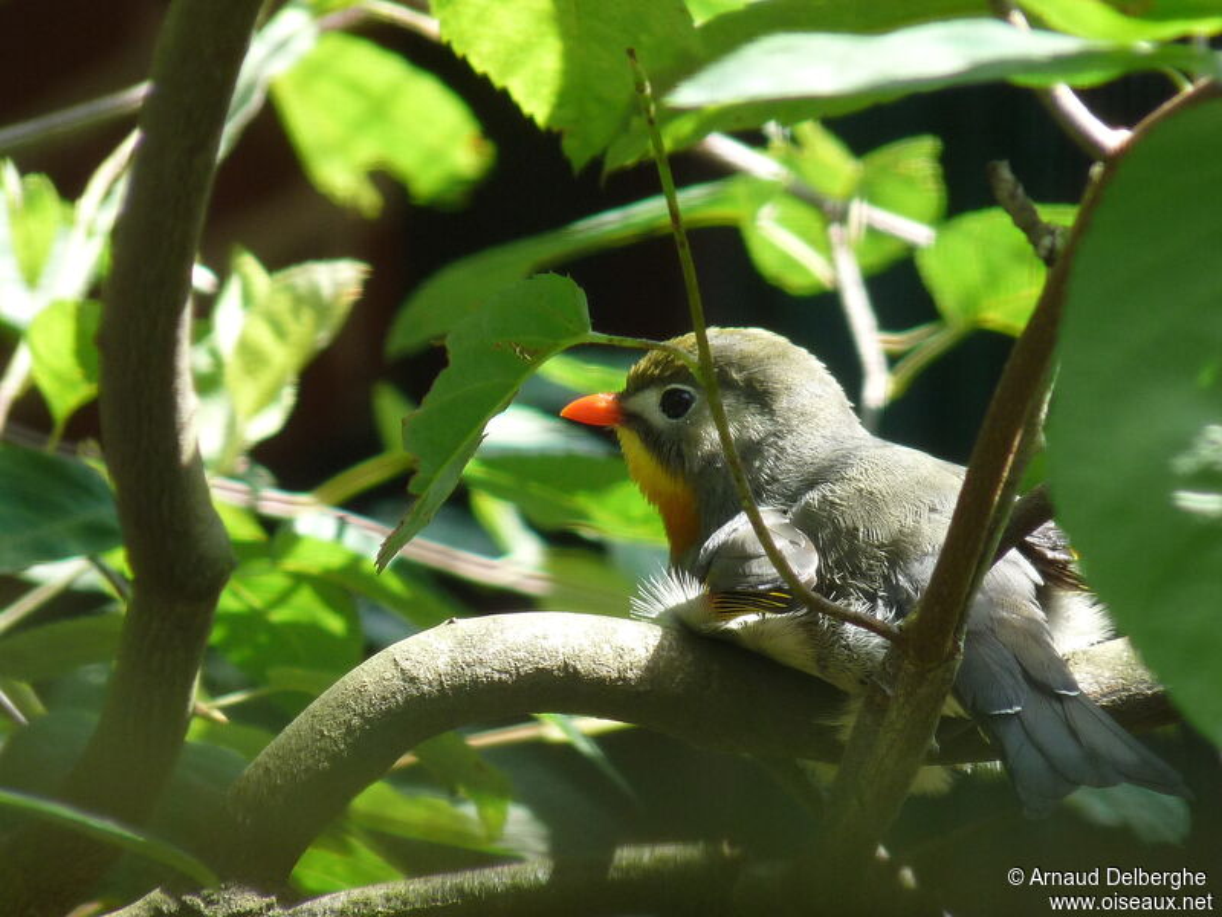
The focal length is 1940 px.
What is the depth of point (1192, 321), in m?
0.186
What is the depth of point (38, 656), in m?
0.318
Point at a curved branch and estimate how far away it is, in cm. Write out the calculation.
Location: (535, 682)
Edges: (237, 781), (1131, 659)
Apparent span = sqrt((1131 - 237)**2 + (781 - 659)**2) = 902 px
Physical span ~ 13.0 cm
Distance from the camera = focal length * physical span / apparent span = 1940 * 13.0 / 902 = 28.0 cm
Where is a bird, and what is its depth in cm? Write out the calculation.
Location: (854, 552)
Edges: (625, 382), (1184, 795)
Apparent span = sqrt((1184 - 625)**2 + (795 - 382)**2) = 695 px
Physical span ~ 12.8 cm
Distance from the camera = focal length * physical span / apparent span = 1940 * 12.8 / 695 = 35.7 cm
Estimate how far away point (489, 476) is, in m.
0.355
